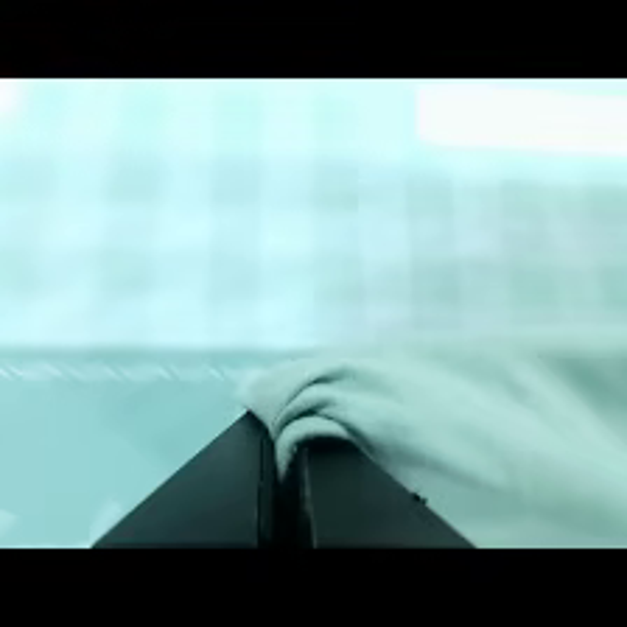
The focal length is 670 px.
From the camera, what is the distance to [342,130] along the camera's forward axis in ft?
1.840

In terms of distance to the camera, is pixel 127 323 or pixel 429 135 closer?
pixel 127 323

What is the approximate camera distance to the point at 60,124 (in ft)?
1.692

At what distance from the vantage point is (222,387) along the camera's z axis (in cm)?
45.9

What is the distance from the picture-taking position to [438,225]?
537 mm

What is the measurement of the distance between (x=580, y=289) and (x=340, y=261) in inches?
7.69

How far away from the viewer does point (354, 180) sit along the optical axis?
1.778ft

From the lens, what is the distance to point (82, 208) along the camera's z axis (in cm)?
49.4

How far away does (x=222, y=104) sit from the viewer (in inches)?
21.48

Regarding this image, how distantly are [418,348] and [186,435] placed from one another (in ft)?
0.589

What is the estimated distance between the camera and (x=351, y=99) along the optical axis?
0.572 m

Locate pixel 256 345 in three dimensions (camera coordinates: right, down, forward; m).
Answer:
(-0.025, 0.015, 0.475)

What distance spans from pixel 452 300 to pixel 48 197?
0.310 meters

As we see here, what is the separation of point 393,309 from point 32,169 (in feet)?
0.945

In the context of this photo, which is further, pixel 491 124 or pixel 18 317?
pixel 491 124

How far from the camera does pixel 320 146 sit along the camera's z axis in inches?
21.69

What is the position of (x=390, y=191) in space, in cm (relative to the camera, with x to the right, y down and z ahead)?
(7.9, -10.7, 54.3)

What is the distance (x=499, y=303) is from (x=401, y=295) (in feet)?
0.257

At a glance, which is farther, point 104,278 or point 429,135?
point 429,135

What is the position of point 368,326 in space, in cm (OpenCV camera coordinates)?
(5.6, 0.1, 49.4)

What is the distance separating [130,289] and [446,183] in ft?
0.884
